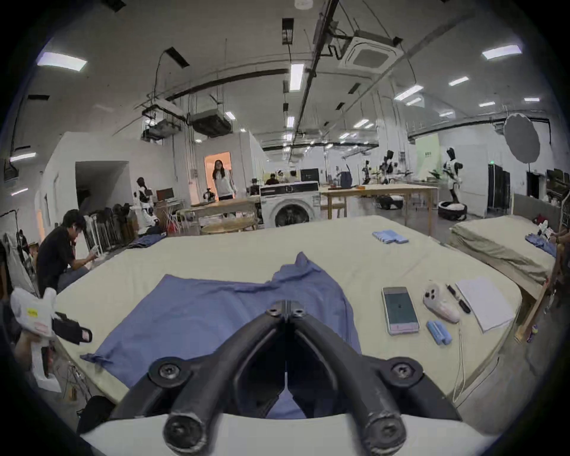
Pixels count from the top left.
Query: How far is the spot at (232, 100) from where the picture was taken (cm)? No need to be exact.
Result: About 625 cm.
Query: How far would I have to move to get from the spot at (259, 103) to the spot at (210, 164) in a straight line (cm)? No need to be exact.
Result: 410 cm
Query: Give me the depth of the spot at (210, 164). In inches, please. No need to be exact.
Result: 244 in.
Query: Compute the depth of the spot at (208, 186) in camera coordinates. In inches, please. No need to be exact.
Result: Roughly 250 in.
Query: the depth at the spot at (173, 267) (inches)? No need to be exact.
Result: I'd estimate 26 in.
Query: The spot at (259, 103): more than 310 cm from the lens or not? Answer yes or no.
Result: yes
